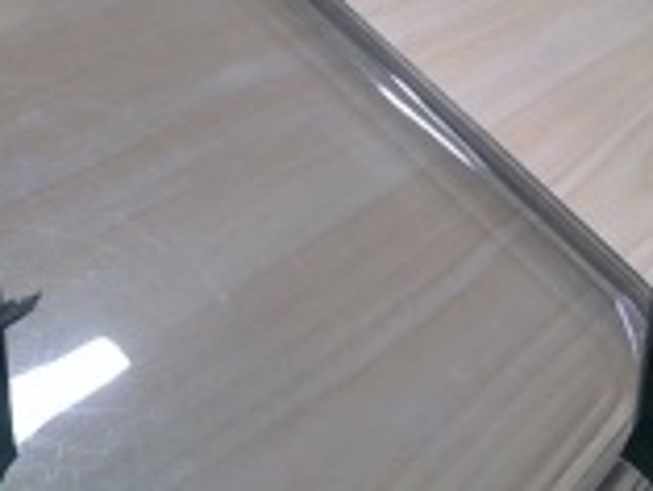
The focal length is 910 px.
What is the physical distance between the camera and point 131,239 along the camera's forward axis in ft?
0.564

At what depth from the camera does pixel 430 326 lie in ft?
0.619

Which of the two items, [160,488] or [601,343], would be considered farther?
[601,343]

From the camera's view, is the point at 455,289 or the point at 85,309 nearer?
the point at 85,309

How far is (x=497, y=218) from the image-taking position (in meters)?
0.216

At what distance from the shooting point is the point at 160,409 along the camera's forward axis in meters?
0.153

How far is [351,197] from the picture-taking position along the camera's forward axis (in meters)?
0.202

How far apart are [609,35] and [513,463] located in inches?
6.30

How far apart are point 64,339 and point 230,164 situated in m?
0.058

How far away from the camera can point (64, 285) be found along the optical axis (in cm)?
16.0

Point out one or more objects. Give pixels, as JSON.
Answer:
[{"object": "clear lid", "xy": [189, 280]}]

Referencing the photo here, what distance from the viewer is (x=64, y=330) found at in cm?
15.5

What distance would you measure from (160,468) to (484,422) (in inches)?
2.63

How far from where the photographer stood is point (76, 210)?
17.1 centimetres

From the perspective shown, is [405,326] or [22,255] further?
[405,326]

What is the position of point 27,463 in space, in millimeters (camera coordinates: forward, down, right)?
(139, 35, -48)

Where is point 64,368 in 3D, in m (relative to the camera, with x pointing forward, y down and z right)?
(0.151, 0.021, -0.045)

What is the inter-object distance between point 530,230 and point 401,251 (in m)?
0.037
